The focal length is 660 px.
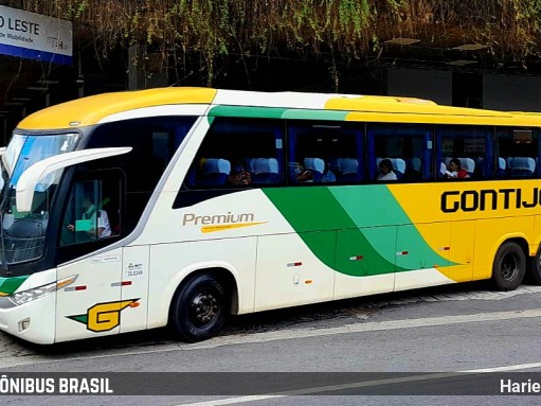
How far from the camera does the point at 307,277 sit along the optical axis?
9160mm

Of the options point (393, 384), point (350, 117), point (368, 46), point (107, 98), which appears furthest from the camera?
point (368, 46)

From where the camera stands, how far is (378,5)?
12489mm

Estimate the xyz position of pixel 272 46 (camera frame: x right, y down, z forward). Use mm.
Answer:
(47, -3395, 14326)

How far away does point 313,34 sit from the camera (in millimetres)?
13003

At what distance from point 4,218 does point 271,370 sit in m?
3.48

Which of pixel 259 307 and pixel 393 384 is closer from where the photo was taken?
pixel 393 384

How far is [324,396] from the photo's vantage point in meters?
6.09

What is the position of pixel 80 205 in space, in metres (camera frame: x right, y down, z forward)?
(-2.10, 0.02, 7.41)

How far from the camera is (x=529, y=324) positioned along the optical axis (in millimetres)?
9195

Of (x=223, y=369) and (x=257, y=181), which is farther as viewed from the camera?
(x=257, y=181)

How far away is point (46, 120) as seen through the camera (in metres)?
8.01

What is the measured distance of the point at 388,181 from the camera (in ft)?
32.8

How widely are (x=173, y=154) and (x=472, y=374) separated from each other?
13.8 feet

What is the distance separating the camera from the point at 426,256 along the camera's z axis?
10536mm

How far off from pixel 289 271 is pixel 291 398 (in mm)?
3040

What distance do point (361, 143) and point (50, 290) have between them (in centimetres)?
482

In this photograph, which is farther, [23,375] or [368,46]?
[368,46]

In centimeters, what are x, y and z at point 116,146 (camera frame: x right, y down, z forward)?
(-175, -64, 762)

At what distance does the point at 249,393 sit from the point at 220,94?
153 inches

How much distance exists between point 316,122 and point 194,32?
3.62 m

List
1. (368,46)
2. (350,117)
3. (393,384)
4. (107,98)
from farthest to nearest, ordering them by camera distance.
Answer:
(368,46), (350,117), (107,98), (393,384)

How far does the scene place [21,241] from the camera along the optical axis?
7394mm
